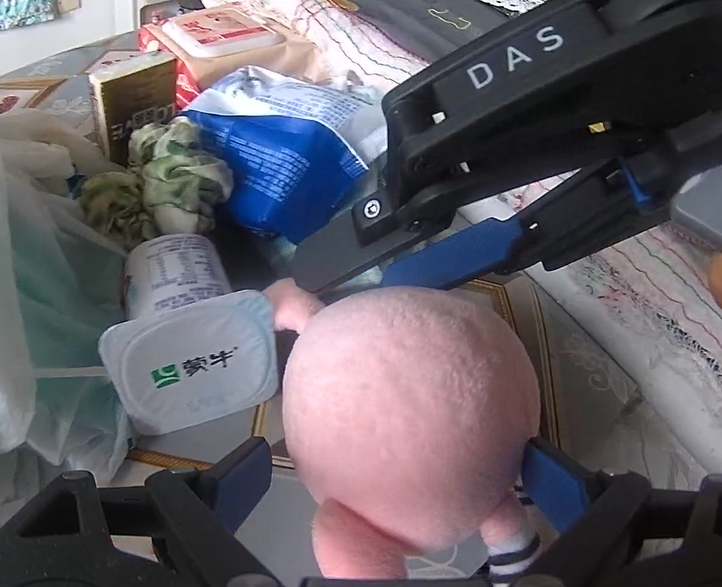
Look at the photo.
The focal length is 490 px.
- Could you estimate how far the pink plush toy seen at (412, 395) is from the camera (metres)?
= 0.115
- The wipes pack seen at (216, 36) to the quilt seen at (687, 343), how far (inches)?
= 15.6
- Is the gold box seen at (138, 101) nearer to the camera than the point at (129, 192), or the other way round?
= point at (129, 192)
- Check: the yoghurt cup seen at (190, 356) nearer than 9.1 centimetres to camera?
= no
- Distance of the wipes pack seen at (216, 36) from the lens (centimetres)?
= 34.9
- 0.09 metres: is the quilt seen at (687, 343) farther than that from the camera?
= yes
